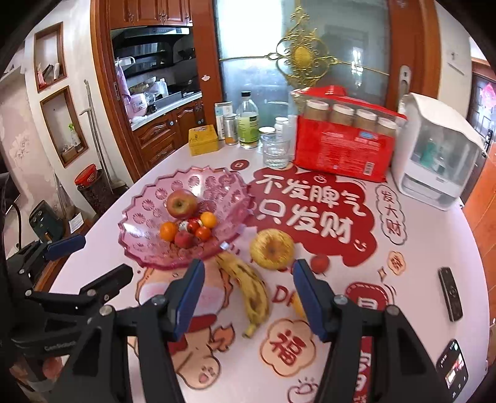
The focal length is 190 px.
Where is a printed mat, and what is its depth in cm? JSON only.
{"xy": [313, 207], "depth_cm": 40.8}
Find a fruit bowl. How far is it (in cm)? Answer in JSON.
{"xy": [148, 213], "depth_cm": 37.8}
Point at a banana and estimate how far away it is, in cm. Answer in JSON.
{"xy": [251, 288], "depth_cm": 25.6}
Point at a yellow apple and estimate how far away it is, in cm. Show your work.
Location: (272, 249)
Edge pixels: (249, 249), (294, 249)
Span in the image = 294 − 249 = 45 px
True span ≈ 7.1 cm
Distance from the camera = focal length × true span / span in the image = 190 × 7.1 / 45 = 30.0 cm
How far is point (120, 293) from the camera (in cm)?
27.8
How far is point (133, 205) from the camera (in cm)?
35.9
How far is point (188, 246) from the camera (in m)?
0.34
